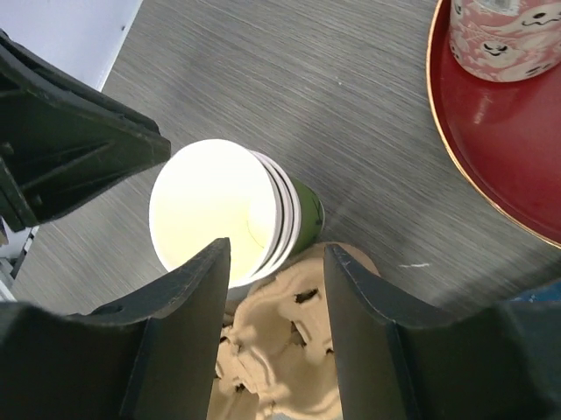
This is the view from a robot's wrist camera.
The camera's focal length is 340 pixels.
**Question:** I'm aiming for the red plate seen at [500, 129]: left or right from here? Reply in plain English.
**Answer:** The red plate seen at [500, 129] lies to the gripper's right.

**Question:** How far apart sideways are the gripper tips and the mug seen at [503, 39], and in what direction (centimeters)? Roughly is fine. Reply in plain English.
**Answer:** The lateral shift required before the jaws line up with the mug seen at [503, 39] is 13 centimeters to the right.

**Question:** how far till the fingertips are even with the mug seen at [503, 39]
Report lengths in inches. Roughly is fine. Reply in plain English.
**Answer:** Counting only the direction the gripper points, the mug seen at [503, 39] is ahead of the jaw tips by 5 inches.

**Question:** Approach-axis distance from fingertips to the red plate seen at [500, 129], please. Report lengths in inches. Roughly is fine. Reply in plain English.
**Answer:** Ignoring sideways offset, the red plate seen at [500, 129] is ahead of the fingertips along the tool axis by 5 inches.

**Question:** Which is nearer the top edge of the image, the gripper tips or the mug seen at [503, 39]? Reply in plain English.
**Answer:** The mug seen at [503, 39] is nearer the top of the image than the gripper tips.

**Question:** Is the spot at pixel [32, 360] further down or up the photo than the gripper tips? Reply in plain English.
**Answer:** The spot at pixel [32, 360] is further down in the photo.

